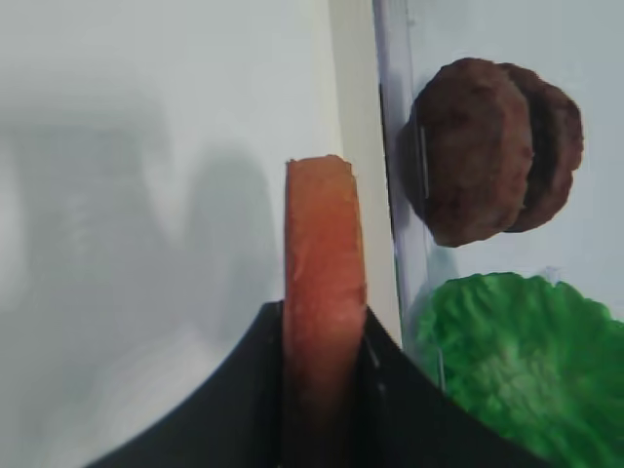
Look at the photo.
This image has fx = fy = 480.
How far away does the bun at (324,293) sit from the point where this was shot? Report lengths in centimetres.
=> It's roughly 8.9cm from the lens.
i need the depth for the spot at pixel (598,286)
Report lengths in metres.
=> 0.395m or so.
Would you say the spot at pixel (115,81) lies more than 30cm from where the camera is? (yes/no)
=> No.
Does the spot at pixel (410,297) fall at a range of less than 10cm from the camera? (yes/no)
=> No.
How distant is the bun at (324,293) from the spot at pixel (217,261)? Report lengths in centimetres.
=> 13.7cm
